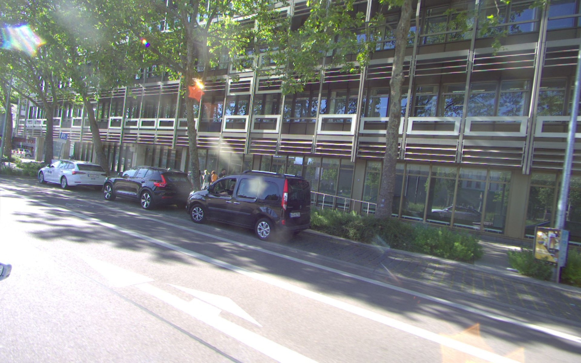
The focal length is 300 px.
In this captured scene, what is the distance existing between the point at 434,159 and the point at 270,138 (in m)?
9.56

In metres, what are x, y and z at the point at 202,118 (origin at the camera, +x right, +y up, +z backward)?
(-7.70, 5.95, -25.79)

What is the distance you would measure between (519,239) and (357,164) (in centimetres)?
832

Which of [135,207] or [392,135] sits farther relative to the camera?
[135,207]

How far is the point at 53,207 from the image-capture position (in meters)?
9.23

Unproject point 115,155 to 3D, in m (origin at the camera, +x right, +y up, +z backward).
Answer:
(-21.18, 3.92, -35.82)

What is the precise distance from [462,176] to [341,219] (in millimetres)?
7904

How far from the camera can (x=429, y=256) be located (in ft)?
27.4

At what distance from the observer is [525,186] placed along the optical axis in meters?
13.4

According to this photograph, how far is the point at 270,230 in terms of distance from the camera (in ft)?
26.8

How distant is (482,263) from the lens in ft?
27.4

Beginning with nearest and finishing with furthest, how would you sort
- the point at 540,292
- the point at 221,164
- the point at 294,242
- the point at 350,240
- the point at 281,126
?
the point at 540,292
the point at 294,242
the point at 350,240
the point at 281,126
the point at 221,164

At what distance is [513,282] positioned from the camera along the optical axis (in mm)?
7004

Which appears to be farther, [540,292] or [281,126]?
[281,126]

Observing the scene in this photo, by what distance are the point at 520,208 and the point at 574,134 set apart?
24.9ft

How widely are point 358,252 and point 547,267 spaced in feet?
14.4

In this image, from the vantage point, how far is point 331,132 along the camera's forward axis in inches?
670

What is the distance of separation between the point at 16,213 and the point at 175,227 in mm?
3755

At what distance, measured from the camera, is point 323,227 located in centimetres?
1058

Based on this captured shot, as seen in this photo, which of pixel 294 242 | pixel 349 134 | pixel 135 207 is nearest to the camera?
pixel 294 242

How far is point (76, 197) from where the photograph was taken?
12757 millimetres

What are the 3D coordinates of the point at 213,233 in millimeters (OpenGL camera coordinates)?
(-2283, -1228, -8714)

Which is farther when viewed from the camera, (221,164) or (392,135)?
(221,164)
